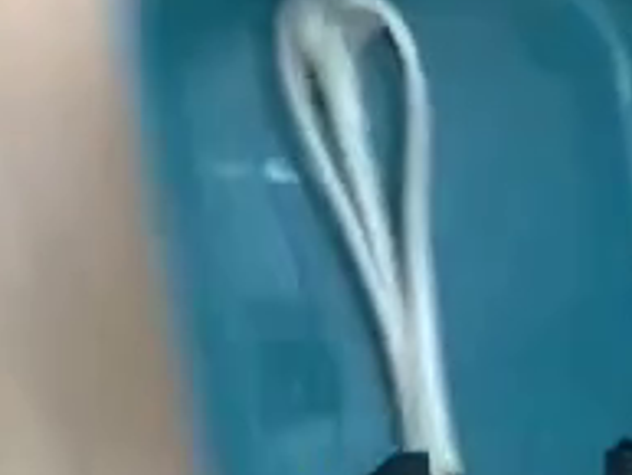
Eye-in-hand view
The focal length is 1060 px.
The depth at point 316,378 is nine inches.
The camera's distance to point 76,116 comes out to nine inches.
The depth of point 505,211 is ten inches.
By my estimate, point 260,60 is nine inches from the camera.
Point 24,420 sits nine inches from the camera.
